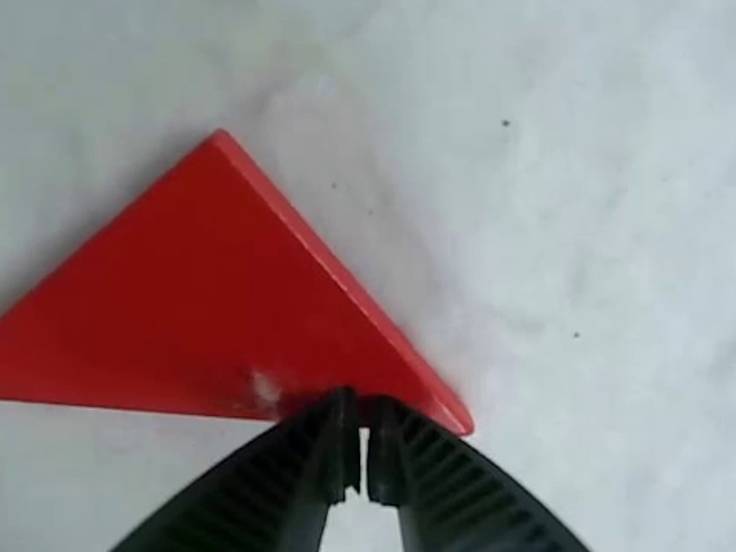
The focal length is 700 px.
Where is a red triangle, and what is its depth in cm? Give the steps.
Pixel: (194, 307)
Endpoints: (199, 415), (220, 131)
Size in pixels = √((220 − 199)² + (415 − 131)²) = 285 px
True size ≈ 4.8 cm
Distance = focal length × true size / size in pixels = 700 × 4.8 / 285 = 11.8 cm
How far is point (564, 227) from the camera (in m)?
0.121
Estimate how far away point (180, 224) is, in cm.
10.9
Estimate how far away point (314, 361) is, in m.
0.119
